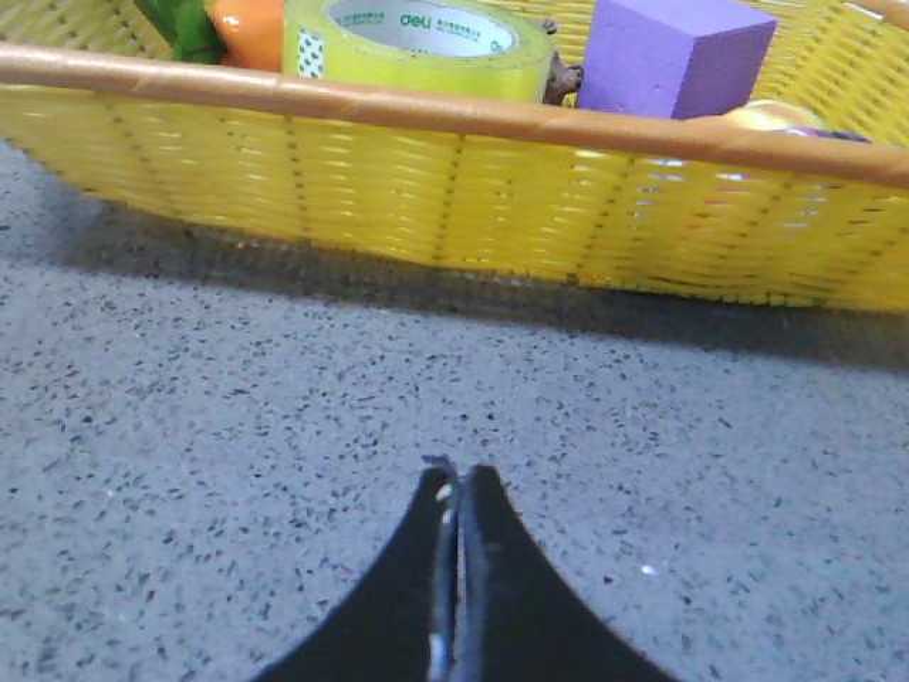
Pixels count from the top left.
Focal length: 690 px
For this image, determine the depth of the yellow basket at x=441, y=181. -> roughly 193 mm
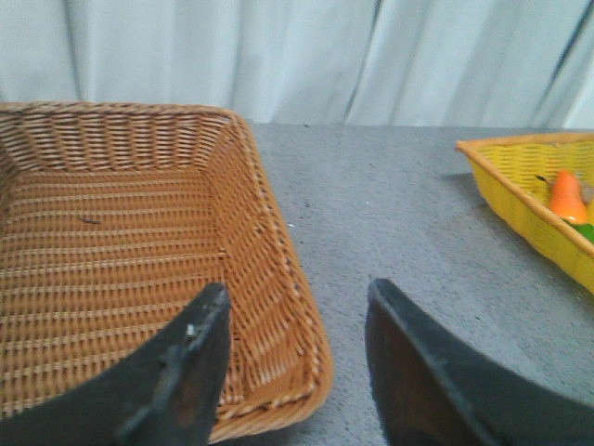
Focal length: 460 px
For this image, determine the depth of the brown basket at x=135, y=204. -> roughly 407 mm
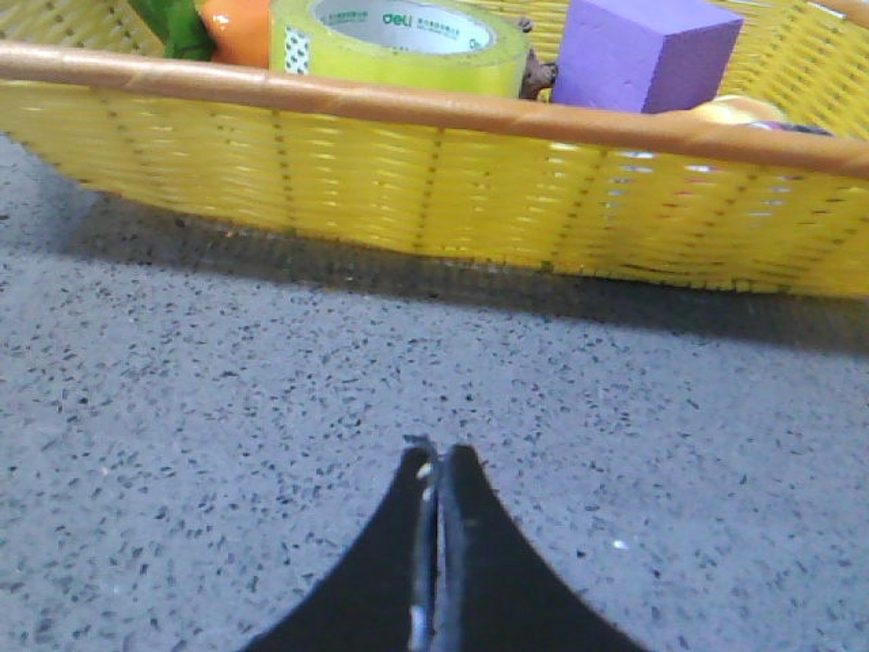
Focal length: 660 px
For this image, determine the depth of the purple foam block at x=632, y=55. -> roughly 315 mm
